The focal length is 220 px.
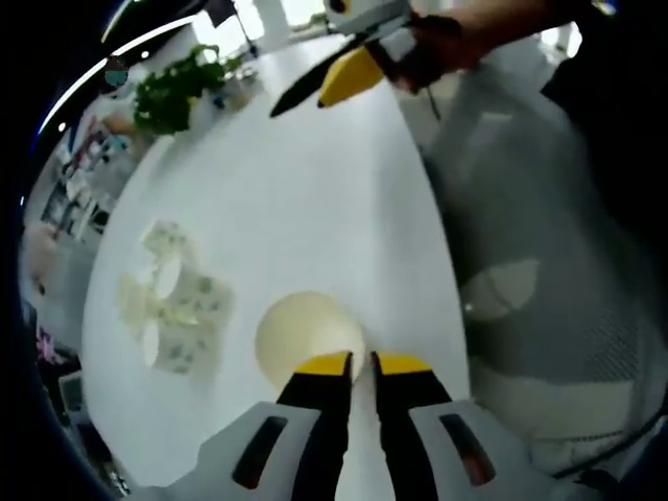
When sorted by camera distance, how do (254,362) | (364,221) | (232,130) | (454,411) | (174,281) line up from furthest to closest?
(232,130), (364,221), (254,362), (174,281), (454,411)

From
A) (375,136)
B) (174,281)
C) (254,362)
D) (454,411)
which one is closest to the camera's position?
(454,411)

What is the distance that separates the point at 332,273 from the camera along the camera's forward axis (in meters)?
0.226

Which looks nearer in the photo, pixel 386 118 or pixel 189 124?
pixel 386 118

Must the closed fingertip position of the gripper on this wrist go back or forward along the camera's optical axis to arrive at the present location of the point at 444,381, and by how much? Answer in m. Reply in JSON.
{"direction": "forward", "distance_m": 0.042}

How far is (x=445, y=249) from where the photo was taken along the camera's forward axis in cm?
21.9

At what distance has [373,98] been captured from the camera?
37.6cm

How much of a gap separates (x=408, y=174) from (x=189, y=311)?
0.993 ft

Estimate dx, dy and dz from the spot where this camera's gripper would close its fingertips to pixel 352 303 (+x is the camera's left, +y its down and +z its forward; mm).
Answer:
(3, -6, 86)

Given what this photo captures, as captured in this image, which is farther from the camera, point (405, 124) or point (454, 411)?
point (405, 124)

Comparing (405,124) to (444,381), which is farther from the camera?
(405,124)

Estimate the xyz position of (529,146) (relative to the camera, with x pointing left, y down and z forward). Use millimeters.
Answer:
(-164, -105, 145)

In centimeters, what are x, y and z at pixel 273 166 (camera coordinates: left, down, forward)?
(13.5, -14.6, 32.0)

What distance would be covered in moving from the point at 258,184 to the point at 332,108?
0.752 ft

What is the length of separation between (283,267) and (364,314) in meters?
0.105

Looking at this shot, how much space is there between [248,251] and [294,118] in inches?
12.16

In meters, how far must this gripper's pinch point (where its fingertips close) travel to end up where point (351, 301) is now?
0.088

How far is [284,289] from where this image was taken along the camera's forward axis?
0.227 metres

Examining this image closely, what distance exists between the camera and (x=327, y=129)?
0.342m

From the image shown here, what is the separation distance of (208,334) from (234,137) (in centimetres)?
44.1

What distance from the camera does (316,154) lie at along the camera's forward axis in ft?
1.028

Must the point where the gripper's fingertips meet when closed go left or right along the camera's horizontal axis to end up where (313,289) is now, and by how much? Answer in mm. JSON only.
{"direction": "left", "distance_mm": 42}

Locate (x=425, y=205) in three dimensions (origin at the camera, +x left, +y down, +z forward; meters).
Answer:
(-0.078, -0.060, 0.245)

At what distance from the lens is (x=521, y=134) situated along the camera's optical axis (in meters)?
0.151

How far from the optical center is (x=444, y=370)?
6.73 inches

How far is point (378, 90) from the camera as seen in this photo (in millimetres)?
394

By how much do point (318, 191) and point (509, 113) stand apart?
0.826ft
